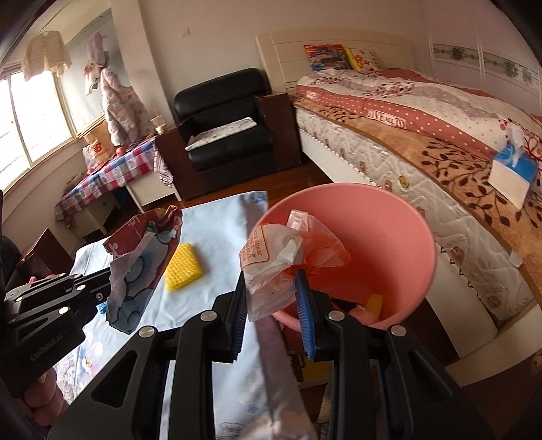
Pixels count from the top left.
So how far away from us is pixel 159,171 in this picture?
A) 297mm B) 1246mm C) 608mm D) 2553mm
B) 1246mm
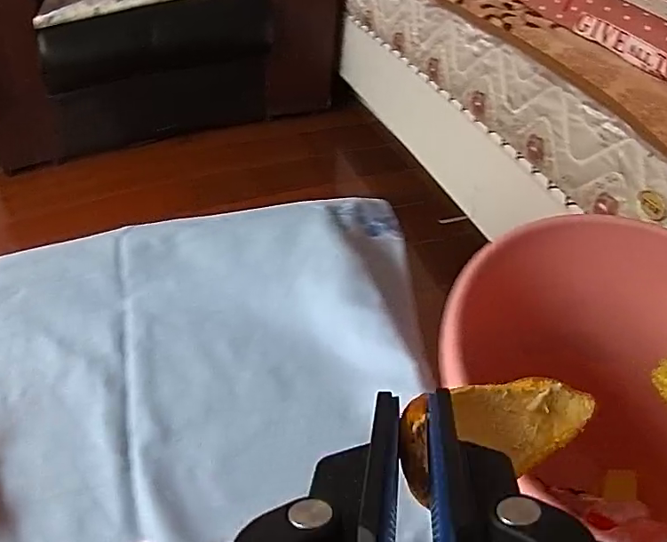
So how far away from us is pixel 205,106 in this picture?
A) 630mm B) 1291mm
B) 1291mm
